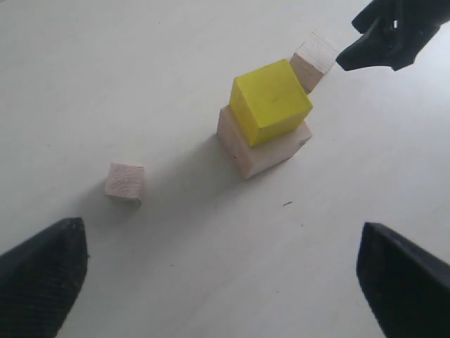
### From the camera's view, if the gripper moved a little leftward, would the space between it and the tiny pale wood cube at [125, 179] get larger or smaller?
Smaller

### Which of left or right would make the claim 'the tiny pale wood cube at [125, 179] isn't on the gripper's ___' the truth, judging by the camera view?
Right

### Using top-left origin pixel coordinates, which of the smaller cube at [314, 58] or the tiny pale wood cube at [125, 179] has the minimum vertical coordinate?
The smaller cube

